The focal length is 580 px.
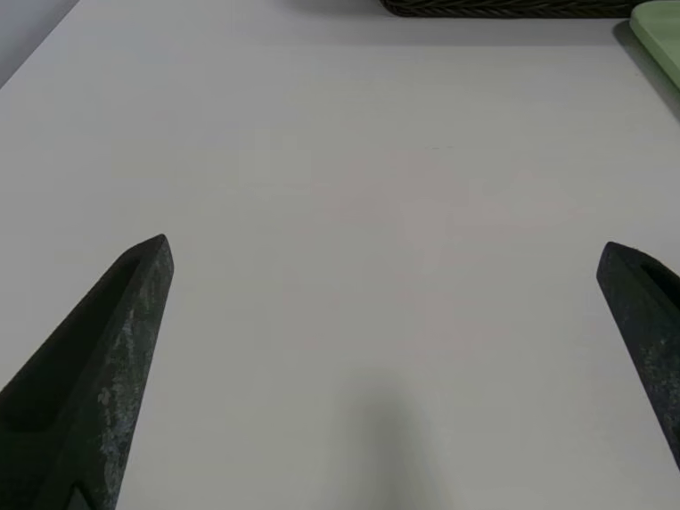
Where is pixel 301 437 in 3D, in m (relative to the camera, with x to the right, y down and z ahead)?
(-0.013, 0.061, 0.191)

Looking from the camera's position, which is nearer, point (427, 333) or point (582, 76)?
point (427, 333)

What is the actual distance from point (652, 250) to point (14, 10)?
440 millimetres

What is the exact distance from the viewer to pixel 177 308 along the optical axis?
23.3cm

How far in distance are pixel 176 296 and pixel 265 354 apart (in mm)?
50

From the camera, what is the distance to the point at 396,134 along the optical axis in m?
0.327

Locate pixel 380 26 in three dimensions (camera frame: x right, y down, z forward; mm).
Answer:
(30, -172, 438)

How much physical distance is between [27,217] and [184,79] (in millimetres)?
150

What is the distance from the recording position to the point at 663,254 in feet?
0.827

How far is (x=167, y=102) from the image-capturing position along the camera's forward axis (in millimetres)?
358

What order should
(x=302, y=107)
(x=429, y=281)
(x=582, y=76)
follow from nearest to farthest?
(x=429, y=281) < (x=302, y=107) < (x=582, y=76)

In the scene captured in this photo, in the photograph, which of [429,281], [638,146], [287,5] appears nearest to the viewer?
[429,281]

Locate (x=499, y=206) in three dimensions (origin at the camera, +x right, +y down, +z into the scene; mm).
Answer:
(77, -23, 279)

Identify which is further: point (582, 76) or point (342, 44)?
point (342, 44)

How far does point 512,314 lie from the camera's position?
228mm

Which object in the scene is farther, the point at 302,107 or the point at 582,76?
the point at 582,76

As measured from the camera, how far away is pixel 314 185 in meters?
0.293

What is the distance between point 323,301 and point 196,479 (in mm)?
85

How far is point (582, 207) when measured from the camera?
0.908 feet

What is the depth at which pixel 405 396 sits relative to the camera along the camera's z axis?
20.2 cm

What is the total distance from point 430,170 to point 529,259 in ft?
0.250

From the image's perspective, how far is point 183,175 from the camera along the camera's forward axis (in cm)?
30.1

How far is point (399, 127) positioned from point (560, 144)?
89 millimetres
